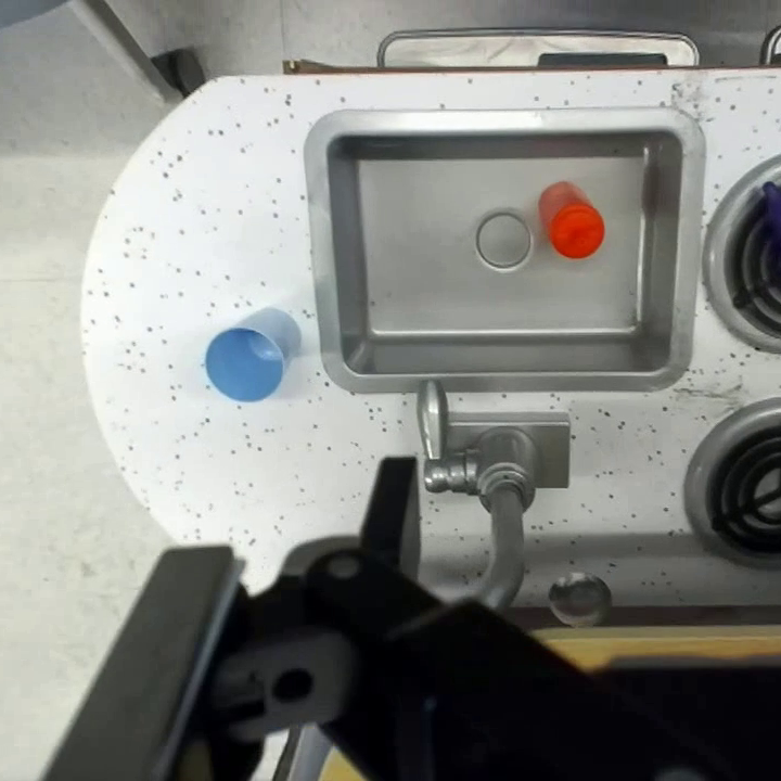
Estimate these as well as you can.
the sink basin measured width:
247 mm
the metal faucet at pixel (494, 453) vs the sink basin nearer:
The metal faucet
